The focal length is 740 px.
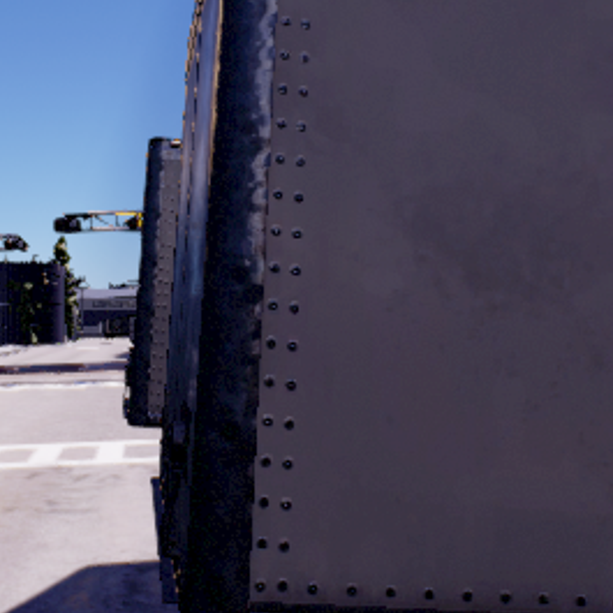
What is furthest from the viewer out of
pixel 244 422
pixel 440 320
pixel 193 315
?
pixel 193 315

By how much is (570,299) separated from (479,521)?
30.4 inches

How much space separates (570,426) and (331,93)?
132 centimetres

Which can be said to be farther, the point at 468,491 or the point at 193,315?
the point at 193,315

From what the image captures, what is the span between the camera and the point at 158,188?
7232 mm

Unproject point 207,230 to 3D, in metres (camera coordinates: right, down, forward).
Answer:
(-0.35, -0.27, 2.52)

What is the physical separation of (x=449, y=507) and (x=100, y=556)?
7630 mm

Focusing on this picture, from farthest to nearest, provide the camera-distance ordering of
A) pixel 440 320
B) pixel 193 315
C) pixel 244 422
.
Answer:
pixel 193 315, pixel 440 320, pixel 244 422

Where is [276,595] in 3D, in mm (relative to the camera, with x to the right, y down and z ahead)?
(-112, 854, 2391)

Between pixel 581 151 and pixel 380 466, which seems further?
pixel 581 151

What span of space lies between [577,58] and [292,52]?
1.00 meters

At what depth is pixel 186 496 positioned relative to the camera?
2698 millimetres

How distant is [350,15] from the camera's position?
249cm

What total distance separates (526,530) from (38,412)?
76.2 feet

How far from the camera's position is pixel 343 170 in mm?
2470

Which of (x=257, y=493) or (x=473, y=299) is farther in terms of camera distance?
(x=473, y=299)

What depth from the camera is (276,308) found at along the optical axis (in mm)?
2408

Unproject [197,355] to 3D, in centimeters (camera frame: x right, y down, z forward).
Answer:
(-39, 16, 260)

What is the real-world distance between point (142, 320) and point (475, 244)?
513 centimetres

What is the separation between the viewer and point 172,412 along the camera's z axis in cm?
388

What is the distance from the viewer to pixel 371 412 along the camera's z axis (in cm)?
247

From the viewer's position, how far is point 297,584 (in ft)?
7.89

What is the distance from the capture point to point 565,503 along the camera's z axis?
8.56 ft
